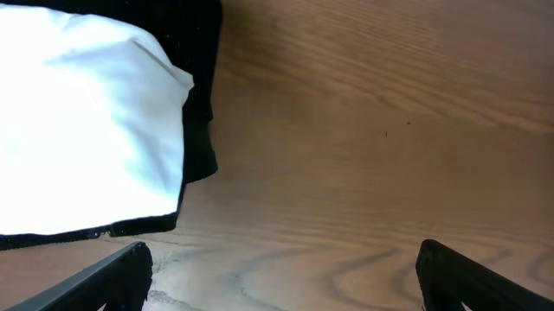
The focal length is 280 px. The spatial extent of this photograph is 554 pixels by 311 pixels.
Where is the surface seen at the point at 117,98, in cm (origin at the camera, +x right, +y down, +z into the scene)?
(-10.6, -3.7, 18.2)

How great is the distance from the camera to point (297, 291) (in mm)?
316

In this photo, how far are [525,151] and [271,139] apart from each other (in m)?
0.400

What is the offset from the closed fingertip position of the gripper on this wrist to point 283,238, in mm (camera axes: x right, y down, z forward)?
(6, 58, 220)

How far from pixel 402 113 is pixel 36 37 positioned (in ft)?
1.215

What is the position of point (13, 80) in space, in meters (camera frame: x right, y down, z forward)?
(-0.165, -0.047, 0.173)

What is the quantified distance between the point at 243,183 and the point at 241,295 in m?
0.119

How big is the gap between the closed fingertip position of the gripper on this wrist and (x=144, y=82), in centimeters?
15.3

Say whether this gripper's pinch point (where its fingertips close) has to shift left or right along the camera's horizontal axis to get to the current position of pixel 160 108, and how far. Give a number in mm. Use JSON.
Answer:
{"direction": "left", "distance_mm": 80}

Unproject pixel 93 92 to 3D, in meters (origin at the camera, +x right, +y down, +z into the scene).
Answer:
(-0.119, -0.041, 0.179)

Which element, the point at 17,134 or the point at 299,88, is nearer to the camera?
the point at 17,134

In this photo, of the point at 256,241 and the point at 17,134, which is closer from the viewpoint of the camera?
the point at 17,134

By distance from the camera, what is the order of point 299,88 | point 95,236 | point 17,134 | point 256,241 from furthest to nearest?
point 299,88 → point 256,241 → point 95,236 → point 17,134

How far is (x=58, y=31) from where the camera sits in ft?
0.613

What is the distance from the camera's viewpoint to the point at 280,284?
0.311 m

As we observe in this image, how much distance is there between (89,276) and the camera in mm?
67

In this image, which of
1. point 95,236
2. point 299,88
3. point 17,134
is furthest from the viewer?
point 299,88

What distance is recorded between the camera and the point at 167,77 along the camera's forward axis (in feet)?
0.636

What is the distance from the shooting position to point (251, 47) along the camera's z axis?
0.318m

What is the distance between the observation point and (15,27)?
0.600 ft

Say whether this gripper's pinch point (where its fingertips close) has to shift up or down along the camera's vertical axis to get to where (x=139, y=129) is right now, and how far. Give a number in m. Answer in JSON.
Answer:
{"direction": "up", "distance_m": 0.052}

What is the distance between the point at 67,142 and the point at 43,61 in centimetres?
5.4

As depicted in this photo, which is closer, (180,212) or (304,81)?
(180,212)

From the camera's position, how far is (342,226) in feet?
1.100

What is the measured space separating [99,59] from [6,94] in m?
0.057

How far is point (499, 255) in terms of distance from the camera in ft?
1.305

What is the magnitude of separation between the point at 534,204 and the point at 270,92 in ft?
1.431
